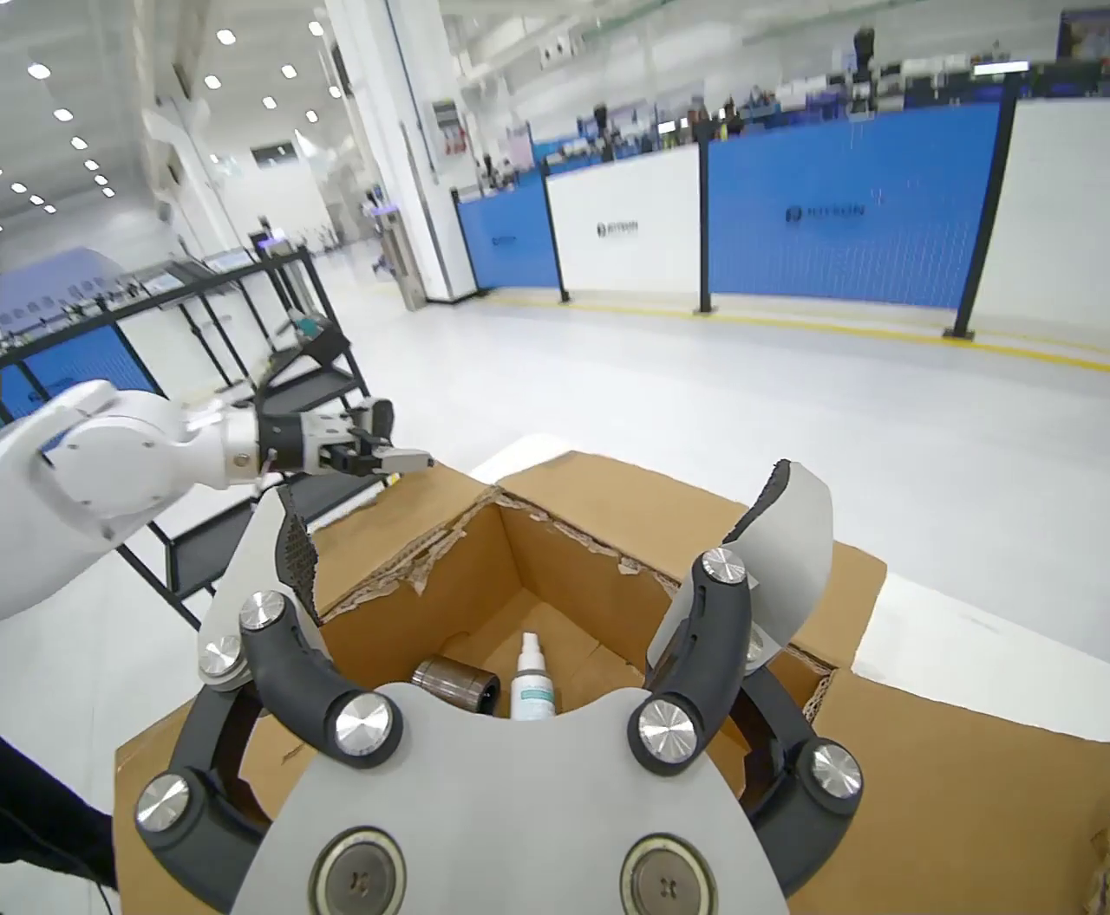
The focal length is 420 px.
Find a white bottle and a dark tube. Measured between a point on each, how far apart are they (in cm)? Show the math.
White bottle: pixel (532, 685), depth ≈ 36.0 cm
Dark tube: pixel (456, 683), depth ≈ 36.9 cm
Offset in the image plane ≈ 6.6 cm
Depth offset = 36.9 - 36.0 = 0.9 cm
Total distance = √(offset in the image plane² + depth offset²) = √(6.6² + 0.9²) = 6.7 cm
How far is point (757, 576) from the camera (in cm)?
8.3
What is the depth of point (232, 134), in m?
4.443
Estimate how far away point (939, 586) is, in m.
1.010
